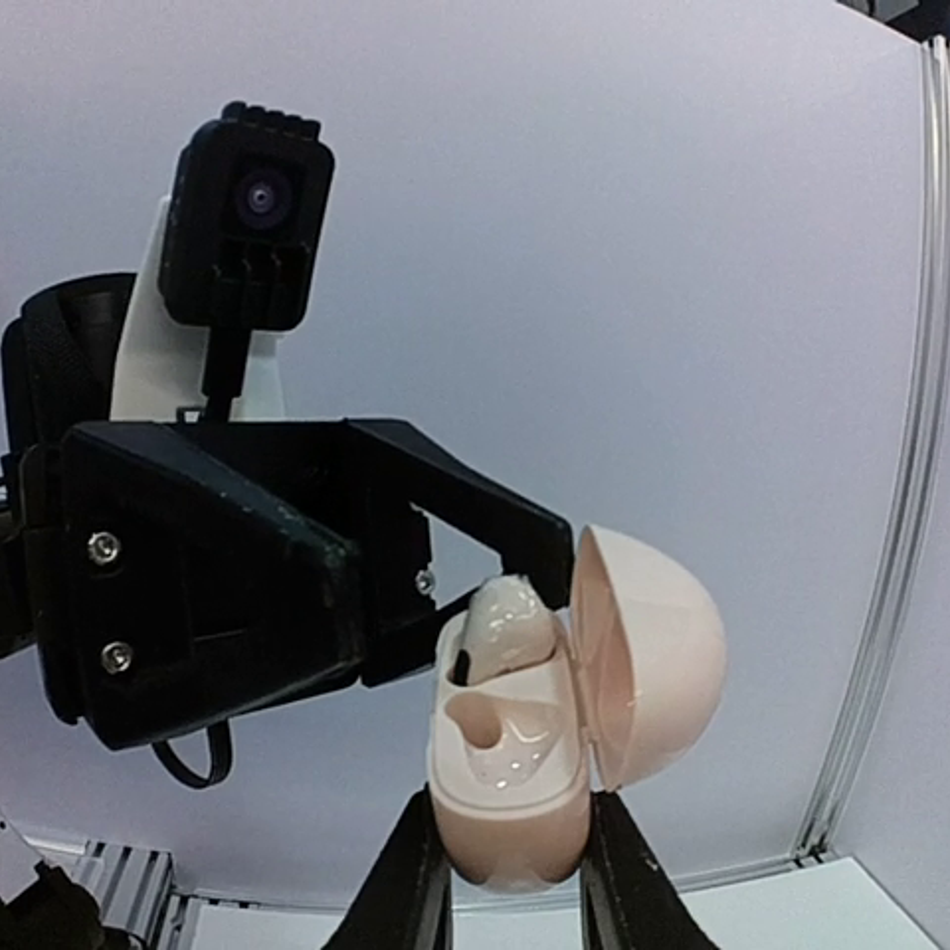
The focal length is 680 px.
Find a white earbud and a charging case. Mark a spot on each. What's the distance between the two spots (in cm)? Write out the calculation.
White earbud: at (509, 632), depth ≈ 9.0 cm
Charging case: at (628, 691), depth ≈ 7.0 cm
Offset in the image plane ≈ 1.3 cm
Depth offset = 9.0 − 7.0 = 2.0 cm
Total distance = √(offset in the image plane² + depth offset²) = √(1.3² + 2.0²) = 2.4 cm
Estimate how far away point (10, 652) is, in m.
0.206
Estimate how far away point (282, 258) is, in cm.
15.5
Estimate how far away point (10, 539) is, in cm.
20.2
